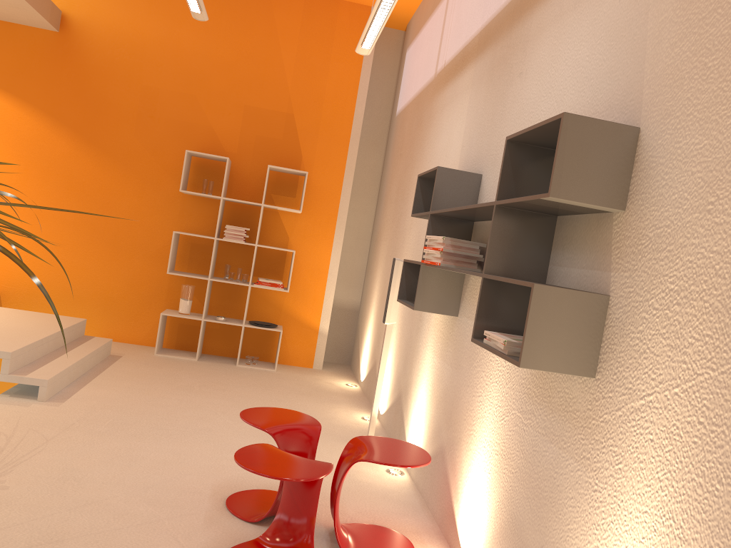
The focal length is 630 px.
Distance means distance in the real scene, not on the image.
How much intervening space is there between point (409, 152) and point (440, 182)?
7.57 ft

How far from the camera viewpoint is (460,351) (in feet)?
11.0

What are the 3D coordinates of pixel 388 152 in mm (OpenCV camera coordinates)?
(250, -1312, 6824)

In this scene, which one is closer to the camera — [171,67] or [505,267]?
[505,267]

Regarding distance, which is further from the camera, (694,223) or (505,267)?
(505,267)

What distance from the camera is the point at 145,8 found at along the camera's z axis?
629cm

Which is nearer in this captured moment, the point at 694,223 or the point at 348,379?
the point at 694,223

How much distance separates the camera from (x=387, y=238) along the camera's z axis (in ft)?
19.9

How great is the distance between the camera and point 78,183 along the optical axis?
6.30m

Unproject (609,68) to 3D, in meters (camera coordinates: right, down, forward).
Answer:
(0.85, -0.72, 2.21)

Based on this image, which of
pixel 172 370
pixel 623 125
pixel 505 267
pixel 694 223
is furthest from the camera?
pixel 172 370

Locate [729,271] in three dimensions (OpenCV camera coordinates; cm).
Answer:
(85, -1, 147)

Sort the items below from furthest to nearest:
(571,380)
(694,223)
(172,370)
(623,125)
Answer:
(172,370), (571,380), (623,125), (694,223)

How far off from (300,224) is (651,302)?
5.13 metres

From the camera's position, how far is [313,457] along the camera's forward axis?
9.86 ft

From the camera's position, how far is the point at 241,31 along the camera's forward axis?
6429mm

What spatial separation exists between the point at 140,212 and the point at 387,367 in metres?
3.08

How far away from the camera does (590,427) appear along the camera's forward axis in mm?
1959

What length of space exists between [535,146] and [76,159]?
528 cm

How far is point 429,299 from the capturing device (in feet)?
11.3

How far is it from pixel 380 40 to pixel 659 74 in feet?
18.6

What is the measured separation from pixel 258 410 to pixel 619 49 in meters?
2.27

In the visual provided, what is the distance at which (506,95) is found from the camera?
3.25 metres
